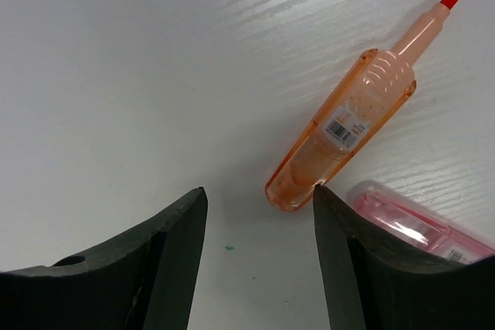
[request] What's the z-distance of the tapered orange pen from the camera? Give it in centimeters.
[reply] 14.3 centimeters.
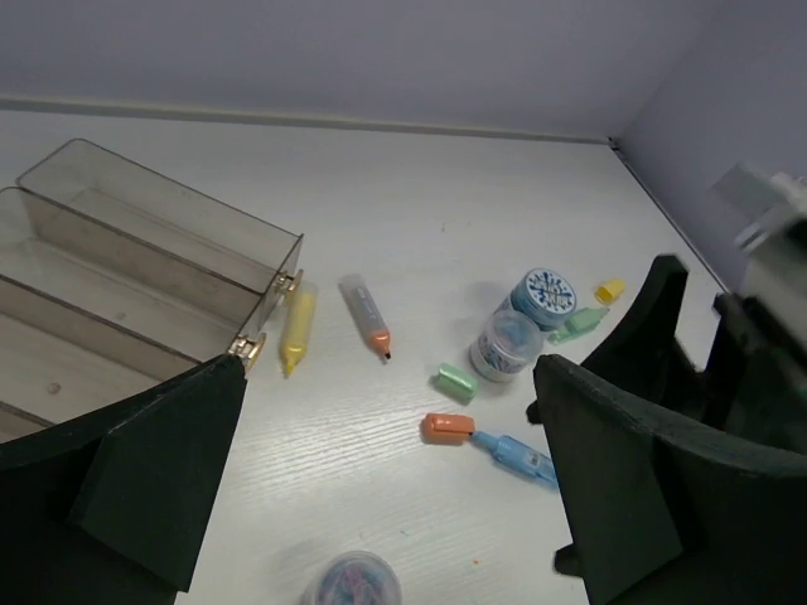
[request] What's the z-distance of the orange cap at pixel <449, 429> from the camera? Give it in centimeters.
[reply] 45.0 centimeters.
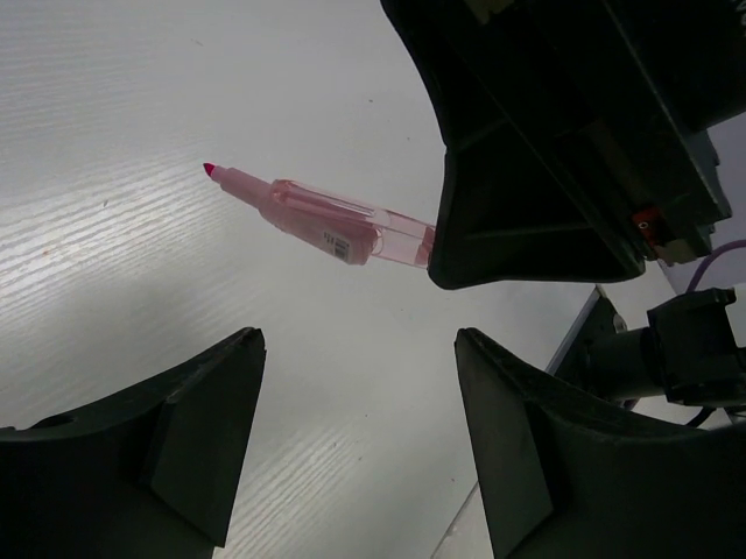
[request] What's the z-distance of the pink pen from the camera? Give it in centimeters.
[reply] 17.1 centimeters.
